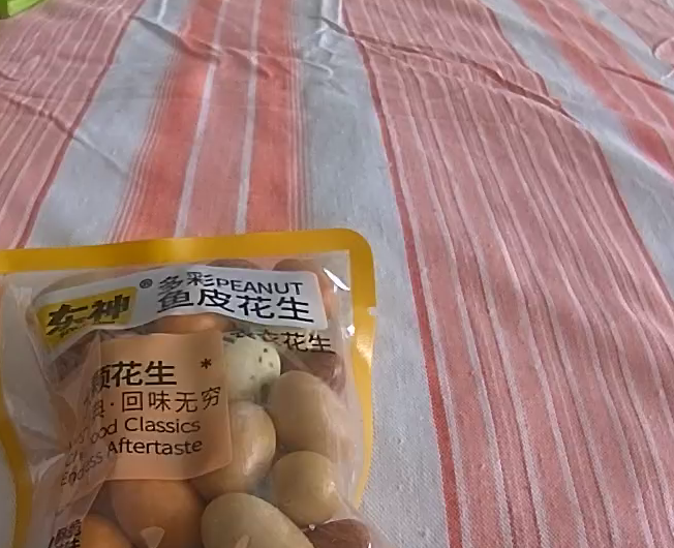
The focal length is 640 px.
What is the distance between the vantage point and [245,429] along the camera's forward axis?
0.101 metres

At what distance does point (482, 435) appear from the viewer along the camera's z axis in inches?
5.16

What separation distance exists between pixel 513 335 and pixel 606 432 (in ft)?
0.109

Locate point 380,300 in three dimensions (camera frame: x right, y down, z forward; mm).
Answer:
(11, 6, 157)

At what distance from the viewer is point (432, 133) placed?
0.219 metres

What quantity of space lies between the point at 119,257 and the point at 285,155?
0.255 ft

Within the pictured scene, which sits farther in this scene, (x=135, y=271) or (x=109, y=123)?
(x=109, y=123)

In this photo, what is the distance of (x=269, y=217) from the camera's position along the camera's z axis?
6.99 inches

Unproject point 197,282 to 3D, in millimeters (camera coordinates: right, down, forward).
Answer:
(-28, 2, 127)

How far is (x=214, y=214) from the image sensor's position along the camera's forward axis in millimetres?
177

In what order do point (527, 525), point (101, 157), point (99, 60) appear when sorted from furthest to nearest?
1. point (99, 60)
2. point (101, 157)
3. point (527, 525)

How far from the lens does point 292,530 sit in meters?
0.087

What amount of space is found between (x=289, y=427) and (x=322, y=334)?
2.5 centimetres

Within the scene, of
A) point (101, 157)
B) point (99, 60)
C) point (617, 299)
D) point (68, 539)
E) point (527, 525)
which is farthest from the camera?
point (99, 60)

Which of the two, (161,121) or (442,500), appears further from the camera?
(161,121)

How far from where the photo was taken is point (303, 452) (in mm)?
101

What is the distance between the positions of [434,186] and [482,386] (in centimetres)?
7.5

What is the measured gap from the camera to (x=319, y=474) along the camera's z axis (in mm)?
97

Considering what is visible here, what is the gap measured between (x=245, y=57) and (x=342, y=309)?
15.4cm

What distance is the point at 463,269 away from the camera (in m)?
0.169

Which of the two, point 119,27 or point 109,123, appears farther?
point 119,27

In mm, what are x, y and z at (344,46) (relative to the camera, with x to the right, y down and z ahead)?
(5, -100, 268)

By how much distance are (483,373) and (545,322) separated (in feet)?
0.087
